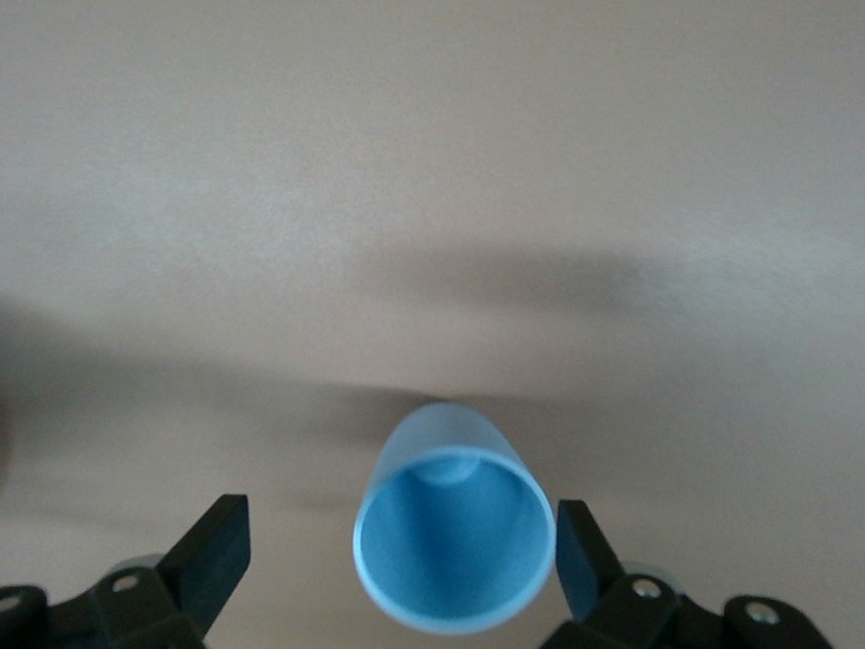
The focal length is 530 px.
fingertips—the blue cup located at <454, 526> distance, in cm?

Around 11.7 cm

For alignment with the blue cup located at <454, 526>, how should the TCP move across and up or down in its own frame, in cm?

2.0 cm to the right; 4.9 cm down

